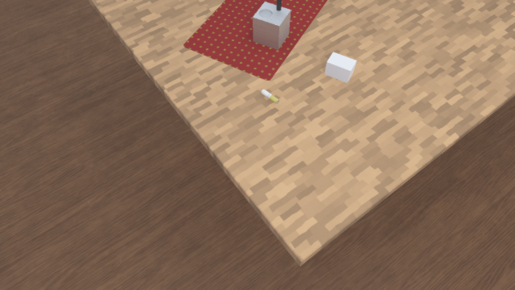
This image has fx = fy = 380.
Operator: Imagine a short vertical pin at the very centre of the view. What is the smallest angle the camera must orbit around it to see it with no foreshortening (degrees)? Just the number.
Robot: 57
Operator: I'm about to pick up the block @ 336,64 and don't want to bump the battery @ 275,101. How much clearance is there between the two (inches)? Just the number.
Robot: 5.2
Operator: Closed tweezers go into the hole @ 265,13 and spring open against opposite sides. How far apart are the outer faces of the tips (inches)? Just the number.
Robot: 1.2
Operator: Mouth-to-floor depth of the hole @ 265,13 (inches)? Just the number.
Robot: 0.2
